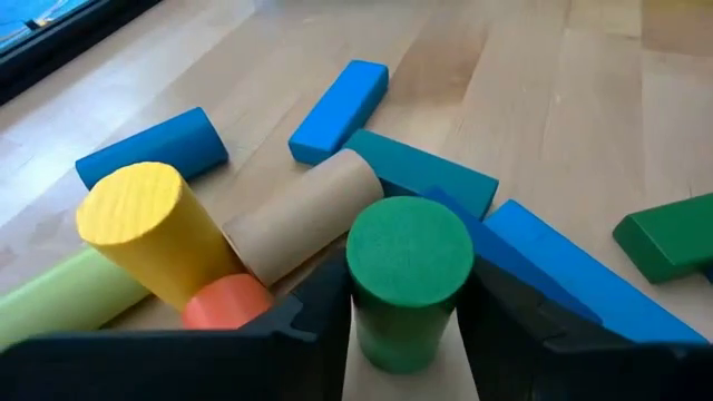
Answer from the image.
- If you're looking at the green block at (662, 234) in the image and want to look at the plain wood cylinder at (308, 215) next, which way do you shift your gaze, left or right? Return JSON.
- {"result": "left"}
- Suppose the green block at (662, 234) moved straight down the image without any sideways drift. Would it end up in the left half of the frame? Return JSON.
- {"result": "no"}
- A mislabeled point sits on the yellow cylinder at (145, 222) although it was supposed to mark the plain wood cylinder at (308, 215). Is the mistake an offset to the left or right? Return JSON.
- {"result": "left"}
